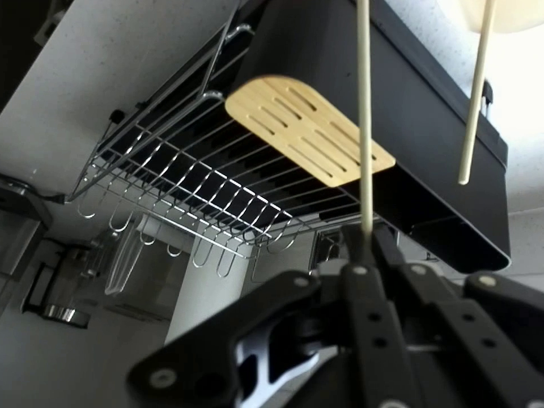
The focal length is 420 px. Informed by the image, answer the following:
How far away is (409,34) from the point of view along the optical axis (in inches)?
13.22

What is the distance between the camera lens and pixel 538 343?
0.104 meters

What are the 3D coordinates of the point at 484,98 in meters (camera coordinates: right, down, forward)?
(0.222, -0.109, 0.425)

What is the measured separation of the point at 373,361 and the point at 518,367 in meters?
0.027

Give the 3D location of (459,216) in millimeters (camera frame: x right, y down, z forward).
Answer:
(148, 10, 323)

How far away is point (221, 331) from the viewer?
98 millimetres

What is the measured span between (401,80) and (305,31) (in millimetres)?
96

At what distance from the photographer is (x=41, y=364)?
4.311 feet

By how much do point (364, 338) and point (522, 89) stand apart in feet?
1.474

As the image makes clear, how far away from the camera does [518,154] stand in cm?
52.6

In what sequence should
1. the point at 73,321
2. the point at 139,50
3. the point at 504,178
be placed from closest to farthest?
1. the point at 504,178
2. the point at 139,50
3. the point at 73,321

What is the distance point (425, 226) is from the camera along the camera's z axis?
369 millimetres

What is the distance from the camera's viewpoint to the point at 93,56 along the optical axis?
0.549 meters

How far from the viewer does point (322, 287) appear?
12.5cm

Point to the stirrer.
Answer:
[365,114]

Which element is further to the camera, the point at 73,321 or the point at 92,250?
the point at 73,321

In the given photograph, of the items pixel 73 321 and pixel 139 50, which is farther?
pixel 73 321

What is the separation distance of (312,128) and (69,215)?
1033 mm
